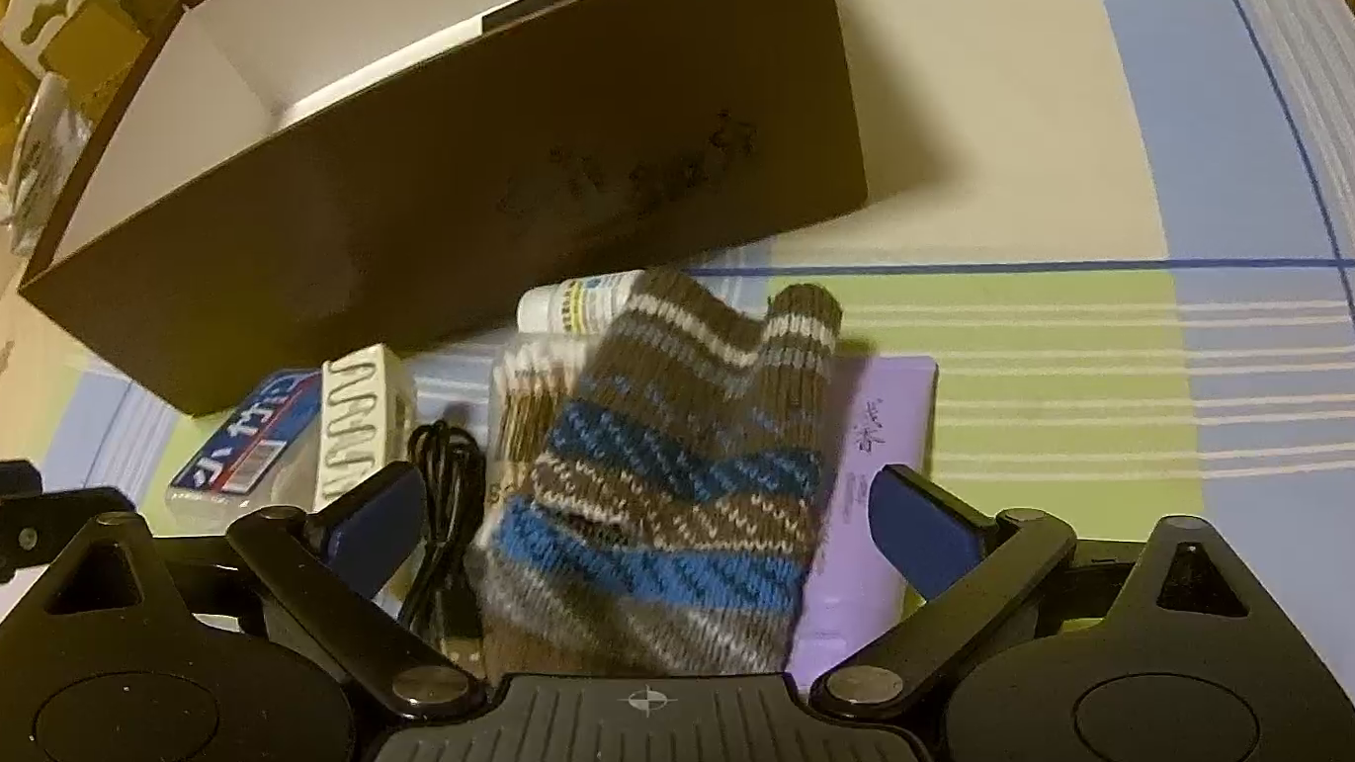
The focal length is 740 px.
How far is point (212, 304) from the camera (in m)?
0.263
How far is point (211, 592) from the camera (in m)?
0.075
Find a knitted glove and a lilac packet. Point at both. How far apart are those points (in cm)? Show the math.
Knitted glove: pixel (656, 541), depth ≈ 18.5 cm
Lilac packet: pixel (882, 397), depth ≈ 21.1 cm
Gap in the image plane ≈ 7.5 cm
Depth gap = 21.1 - 18.5 = 2.6 cm
Distance = sqrt(gap in the image plane^2 + depth gap^2) = sqrt(7.5^2 + 2.6^2) = 7.9 cm
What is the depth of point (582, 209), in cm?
25.1
